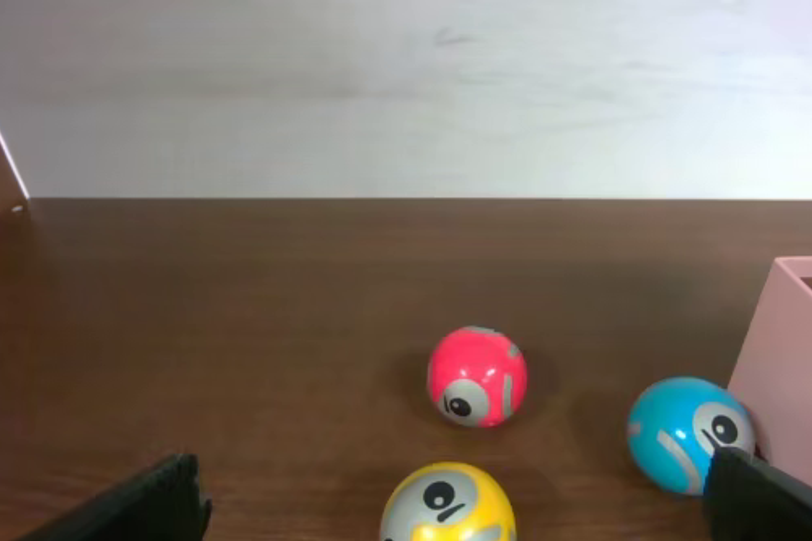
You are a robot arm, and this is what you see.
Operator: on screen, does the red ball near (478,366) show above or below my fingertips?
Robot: above
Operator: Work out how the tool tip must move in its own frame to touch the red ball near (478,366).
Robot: right: 10 millimeters, down: 93 millimeters, forward: 173 millimeters
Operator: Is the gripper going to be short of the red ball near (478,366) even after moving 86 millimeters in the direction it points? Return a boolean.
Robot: true
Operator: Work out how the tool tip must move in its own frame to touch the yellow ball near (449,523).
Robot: left: 4 millimeters, down: 97 millimeters, forward: 72 millimeters
